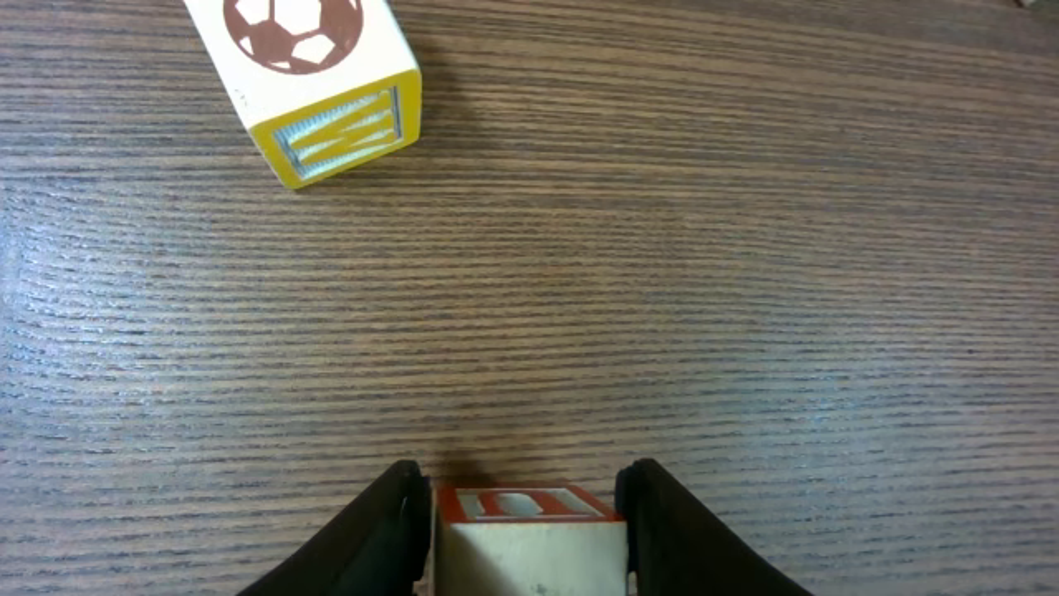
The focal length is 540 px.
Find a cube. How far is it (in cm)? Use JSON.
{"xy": [531, 540], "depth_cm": 7.8}
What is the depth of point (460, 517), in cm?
8.2
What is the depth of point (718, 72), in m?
0.136
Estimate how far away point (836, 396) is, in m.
0.129
